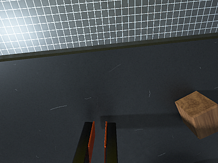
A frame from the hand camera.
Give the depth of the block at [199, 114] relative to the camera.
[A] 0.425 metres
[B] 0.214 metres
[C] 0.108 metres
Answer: [C] 0.108 metres
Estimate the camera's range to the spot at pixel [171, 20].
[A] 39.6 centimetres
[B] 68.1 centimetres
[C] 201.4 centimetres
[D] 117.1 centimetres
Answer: [B] 68.1 centimetres
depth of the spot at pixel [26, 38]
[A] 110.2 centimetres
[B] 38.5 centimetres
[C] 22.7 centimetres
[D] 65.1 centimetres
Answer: [D] 65.1 centimetres
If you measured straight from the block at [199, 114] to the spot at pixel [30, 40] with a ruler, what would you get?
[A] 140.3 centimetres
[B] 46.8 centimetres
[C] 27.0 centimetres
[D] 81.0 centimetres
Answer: [D] 81.0 centimetres
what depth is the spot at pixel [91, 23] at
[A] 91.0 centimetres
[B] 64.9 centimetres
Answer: [B] 64.9 centimetres
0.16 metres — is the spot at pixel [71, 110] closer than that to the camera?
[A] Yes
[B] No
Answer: [A] Yes
